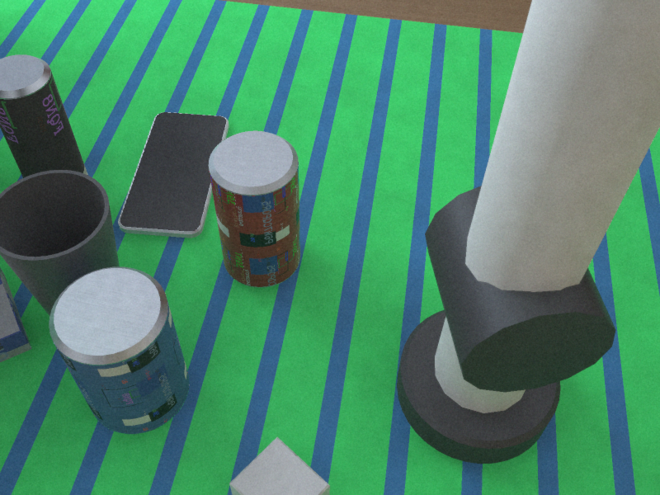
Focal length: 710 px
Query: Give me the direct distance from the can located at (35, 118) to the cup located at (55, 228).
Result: 91 mm
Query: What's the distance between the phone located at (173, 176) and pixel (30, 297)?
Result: 166 mm
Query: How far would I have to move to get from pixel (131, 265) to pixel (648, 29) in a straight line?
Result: 465 mm
